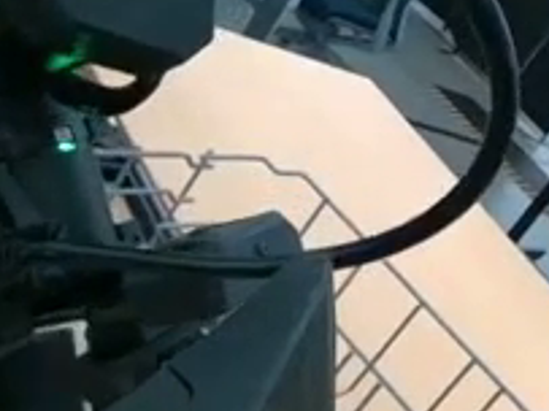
pixel 539,363 vs pixel 17,342 farther: Pixel 539,363.
pixel 301,123 vs pixel 204,131 farther: Pixel 301,123.
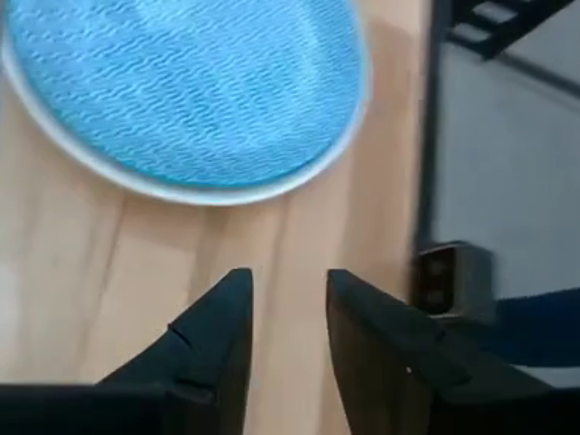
pixel 526,92 vs pixel 292,206 farther: Pixel 526,92.
pixel 252,269 vs pixel 20,390 farther: Pixel 252,269.
